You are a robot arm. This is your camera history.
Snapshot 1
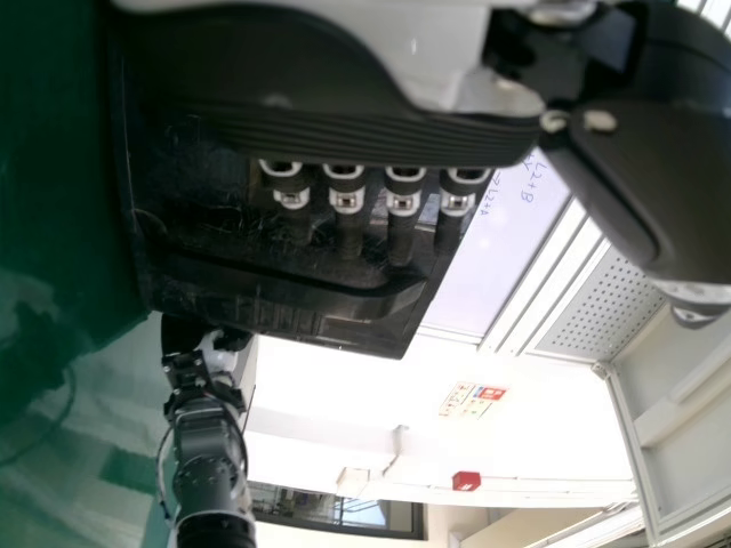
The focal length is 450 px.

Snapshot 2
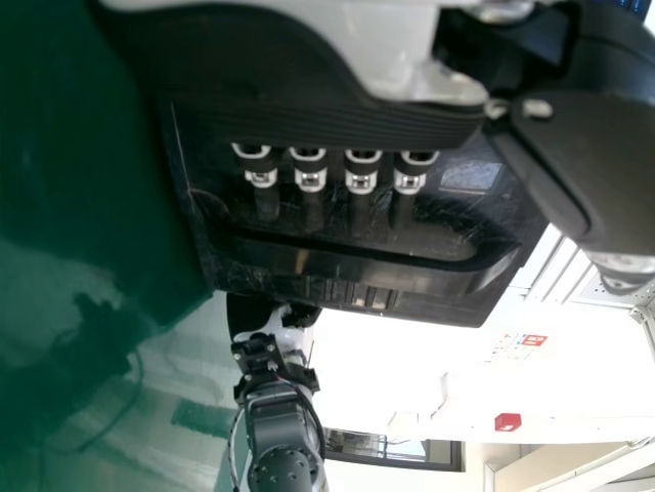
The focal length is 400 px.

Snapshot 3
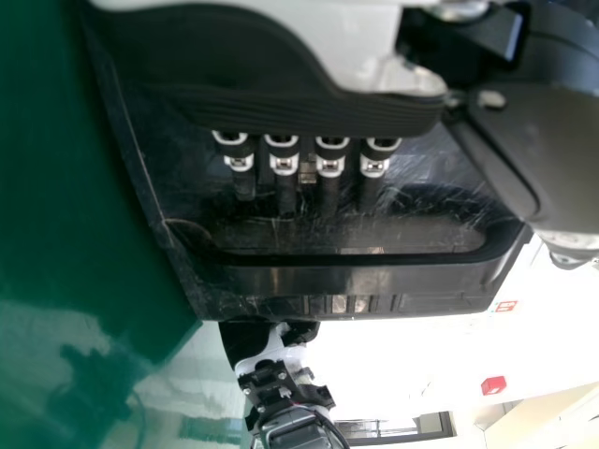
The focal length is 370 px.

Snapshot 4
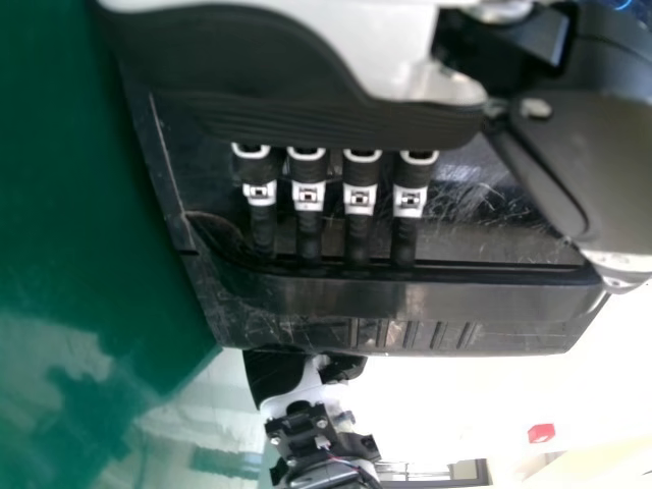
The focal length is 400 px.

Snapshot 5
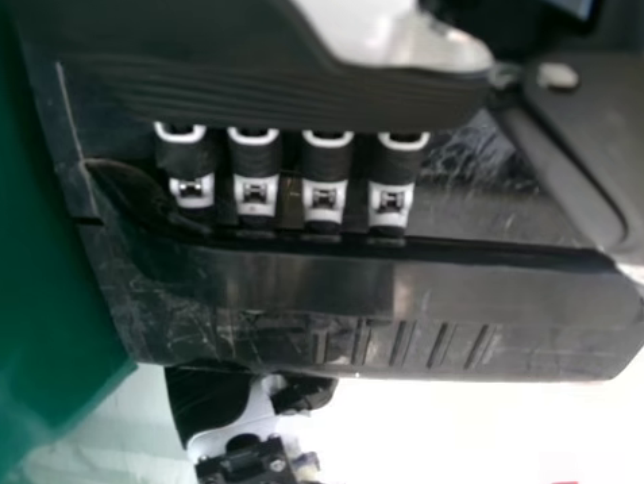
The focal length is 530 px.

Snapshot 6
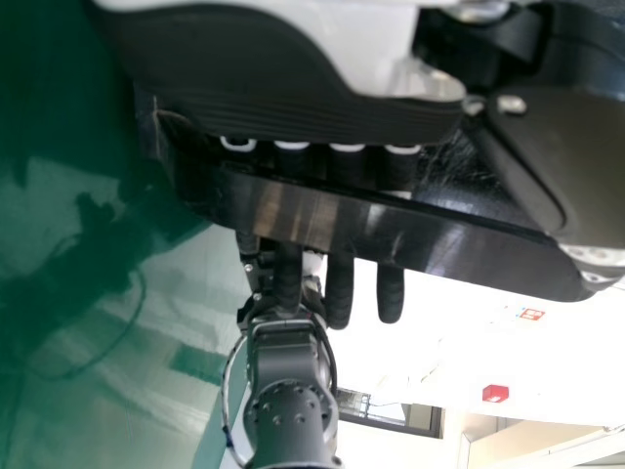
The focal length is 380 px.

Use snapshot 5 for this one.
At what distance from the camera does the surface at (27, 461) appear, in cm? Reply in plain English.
The image puts the surface at (27, 461) at a depth of 16.0 cm.

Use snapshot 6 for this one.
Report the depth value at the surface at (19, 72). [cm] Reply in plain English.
The camera sees the surface at (19, 72) at a depth of 10.0 cm.

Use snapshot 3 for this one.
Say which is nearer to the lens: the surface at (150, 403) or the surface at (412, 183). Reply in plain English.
Measured from the camera, the closer of the surface at (150, 403) and the surface at (412, 183) is the surface at (412, 183).

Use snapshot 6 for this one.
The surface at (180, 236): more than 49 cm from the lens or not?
No.

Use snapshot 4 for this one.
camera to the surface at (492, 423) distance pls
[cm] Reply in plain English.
The estimated depth of the surface at (492, 423) from the camera is 101.4 cm.

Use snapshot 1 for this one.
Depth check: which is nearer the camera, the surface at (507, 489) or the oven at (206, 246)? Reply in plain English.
Out of the surface at (507, 489) and the oven at (206, 246), closest to the camera is the oven at (206, 246).

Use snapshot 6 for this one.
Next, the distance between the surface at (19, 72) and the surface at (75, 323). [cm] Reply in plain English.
distance from the surface at (19, 72) to the surface at (75, 323) is roughly 12.7 cm

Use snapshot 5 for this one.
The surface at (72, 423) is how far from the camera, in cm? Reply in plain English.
The surface at (72, 423) has a depth from the camera of 19.7 cm.

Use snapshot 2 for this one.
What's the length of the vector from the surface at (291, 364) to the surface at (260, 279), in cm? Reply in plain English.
distance from the surface at (291, 364) to the surface at (260, 279) is roughly 7.4 cm

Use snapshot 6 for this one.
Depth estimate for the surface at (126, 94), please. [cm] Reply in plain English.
The depth of the surface at (126, 94) is 16.4 cm.

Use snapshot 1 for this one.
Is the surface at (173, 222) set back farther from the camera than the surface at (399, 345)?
No.

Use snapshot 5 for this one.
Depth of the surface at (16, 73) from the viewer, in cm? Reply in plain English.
The surface at (16, 73) appears at a camera distance of 14.2 cm.

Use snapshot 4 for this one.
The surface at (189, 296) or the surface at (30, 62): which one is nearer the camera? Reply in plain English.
Of the surface at (30, 62) and the surface at (189, 296), the one nearer the lens is the surface at (30, 62).

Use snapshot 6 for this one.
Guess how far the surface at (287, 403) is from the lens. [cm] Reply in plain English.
In camera coordinates, the surface at (287, 403) has a depth of 20.8 cm.

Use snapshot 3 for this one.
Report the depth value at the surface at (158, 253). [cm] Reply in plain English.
In camera coordinates, the surface at (158, 253) has a depth of 24.2 cm.

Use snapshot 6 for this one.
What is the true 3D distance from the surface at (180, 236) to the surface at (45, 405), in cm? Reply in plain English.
A straight line from the surface at (180, 236) to the surface at (45, 405) would be 14.9 cm long.

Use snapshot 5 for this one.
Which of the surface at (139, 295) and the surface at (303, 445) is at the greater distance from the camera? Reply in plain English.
Of the surface at (139, 295) and the surface at (303, 445), the one farther from the camera is the surface at (303, 445).

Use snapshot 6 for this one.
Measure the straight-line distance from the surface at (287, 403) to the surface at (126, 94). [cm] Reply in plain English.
The distance separating the surface at (287, 403) and the surface at (126, 94) is roughly 18.8 cm.

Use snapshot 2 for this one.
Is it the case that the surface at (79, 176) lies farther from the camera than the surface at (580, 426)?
No.

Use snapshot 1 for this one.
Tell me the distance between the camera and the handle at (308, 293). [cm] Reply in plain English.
Measured from the camera, the handle at (308, 293) is 30.4 cm away.

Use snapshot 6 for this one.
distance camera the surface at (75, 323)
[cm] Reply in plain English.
The distance from the camera to the surface at (75, 323) is 17.0 cm.

